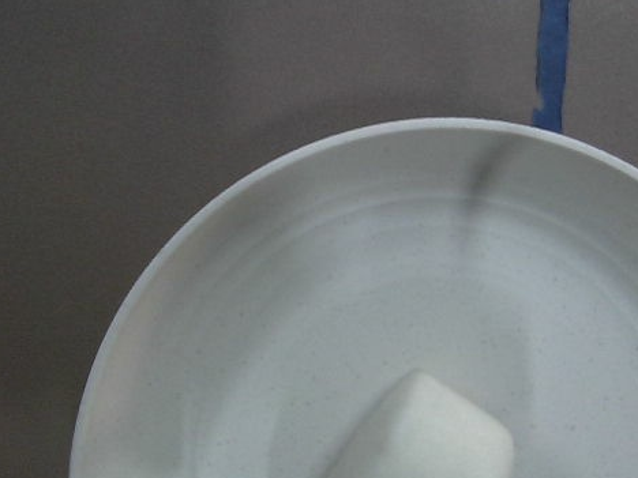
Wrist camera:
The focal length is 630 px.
the depth at the surface at (450, 274)? Reply in plain English. Answer: Measured from the camera, the surface at (450, 274) is 18.9 centimeters away.
distance from camera to the surface at (371, 22)? Reply in plain English. Answer: The estimated depth of the surface at (371, 22) from the camera is 19.7 centimeters.
What distance separates the surface at (348, 349) from the camera? Reply in plain English. Answer: The estimated depth of the surface at (348, 349) from the camera is 19.0 centimeters.
How far from the camera would you say the surface at (633, 473) is? Reply in plain English. Answer: The photo places the surface at (633, 473) at a depth of 18.4 centimeters.
distance from camera to the surface at (483, 418)? Reply in plain English. Answer: The camera is separated from the surface at (483, 418) by 18.5 centimeters.
What's the range from the camera to the surface at (201, 64)? Reply in plain English. Answer: The surface at (201, 64) is at a depth of 20.0 centimeters.
distance camera the surface at (276, 296)
Reply in plain English. Answer: The scene depth at the surface at (276, 296) is 18.9 centimeters.
Could you tell me how far apart the surface at (450, 274) and the surface at (201, 64) really are? Reply in plain English. Answer: Going straight from the surface at (450, 274) to the surface at (201, 64) covers 10.1 centimeters.
